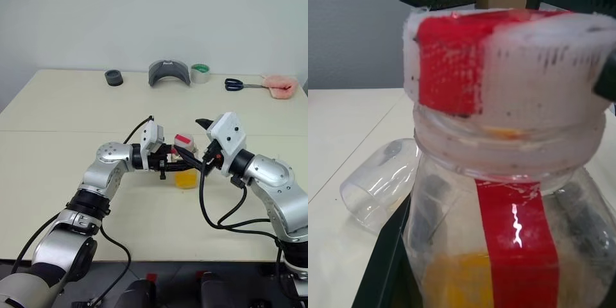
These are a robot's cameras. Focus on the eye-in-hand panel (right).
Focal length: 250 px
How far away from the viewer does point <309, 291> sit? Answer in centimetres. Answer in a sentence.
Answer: Seen from the camera, point <309, 291> lies at a depth of 19.9 cm.
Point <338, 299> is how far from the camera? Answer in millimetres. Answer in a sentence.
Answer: Point <338, 299> has a depth from the camera of 192 mm.
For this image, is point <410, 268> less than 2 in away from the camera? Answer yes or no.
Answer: No
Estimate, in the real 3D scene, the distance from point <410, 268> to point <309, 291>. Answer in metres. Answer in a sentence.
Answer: The direct distance between point <410, 268> and point <309, 291> works out to 0.192 m.
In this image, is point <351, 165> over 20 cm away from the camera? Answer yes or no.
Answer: Yes
